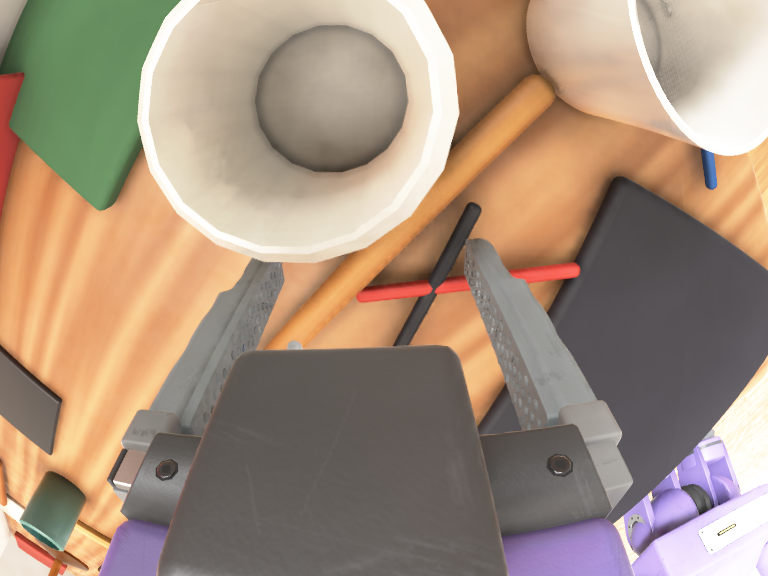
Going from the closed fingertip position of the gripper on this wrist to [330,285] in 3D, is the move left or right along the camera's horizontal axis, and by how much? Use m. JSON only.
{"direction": "left", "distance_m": 0.024}

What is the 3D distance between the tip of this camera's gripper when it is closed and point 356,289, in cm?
4.1

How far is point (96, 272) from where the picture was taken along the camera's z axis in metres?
0.217

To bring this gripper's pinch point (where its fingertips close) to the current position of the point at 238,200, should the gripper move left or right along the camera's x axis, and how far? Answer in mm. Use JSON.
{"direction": "left", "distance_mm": 41}

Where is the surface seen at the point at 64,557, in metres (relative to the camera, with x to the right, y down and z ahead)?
(-0.861, 0.726, 0.600)

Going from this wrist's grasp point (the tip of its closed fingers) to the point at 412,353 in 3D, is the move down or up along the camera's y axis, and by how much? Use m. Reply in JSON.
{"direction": "down", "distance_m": 0.021}

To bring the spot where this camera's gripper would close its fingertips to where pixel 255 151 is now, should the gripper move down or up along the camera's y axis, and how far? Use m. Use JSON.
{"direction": "up", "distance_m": 0.047}

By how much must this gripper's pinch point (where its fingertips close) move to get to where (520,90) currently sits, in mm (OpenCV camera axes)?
(69, -80, -11)

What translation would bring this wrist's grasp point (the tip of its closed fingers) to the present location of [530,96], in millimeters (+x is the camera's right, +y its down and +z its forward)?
(73, -77, -12)

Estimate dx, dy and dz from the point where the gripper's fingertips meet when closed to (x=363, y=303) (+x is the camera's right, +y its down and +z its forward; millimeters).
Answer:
(-7, 21, 61)

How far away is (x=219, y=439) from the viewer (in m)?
0.037

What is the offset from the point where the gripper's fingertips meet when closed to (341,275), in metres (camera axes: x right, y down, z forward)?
(-0.017, 0.006, 0.035)

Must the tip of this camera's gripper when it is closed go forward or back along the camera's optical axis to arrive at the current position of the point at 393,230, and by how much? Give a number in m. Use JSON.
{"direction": "forward", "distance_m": 0.021}

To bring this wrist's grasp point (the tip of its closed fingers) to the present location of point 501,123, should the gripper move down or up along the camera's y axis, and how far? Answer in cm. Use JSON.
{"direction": "up", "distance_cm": 6.4}

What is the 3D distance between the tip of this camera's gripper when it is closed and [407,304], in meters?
0.069

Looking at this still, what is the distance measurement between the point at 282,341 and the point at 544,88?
0.645ft

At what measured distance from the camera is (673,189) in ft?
0.629

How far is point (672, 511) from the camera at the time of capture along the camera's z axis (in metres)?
0.494
